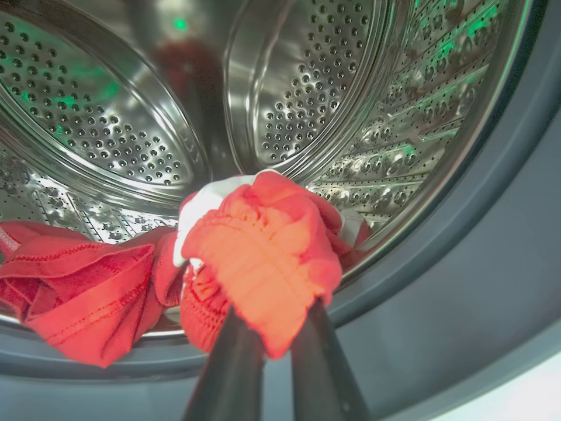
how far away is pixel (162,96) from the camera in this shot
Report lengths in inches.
It's about 14 inches away.
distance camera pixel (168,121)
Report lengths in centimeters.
About 37 centimeters from the camera.
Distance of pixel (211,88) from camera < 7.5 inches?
No.
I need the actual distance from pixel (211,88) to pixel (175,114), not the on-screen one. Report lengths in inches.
I get 2 inches.
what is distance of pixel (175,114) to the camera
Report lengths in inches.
I'd say 15 inches.
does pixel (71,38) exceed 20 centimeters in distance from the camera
Yes.
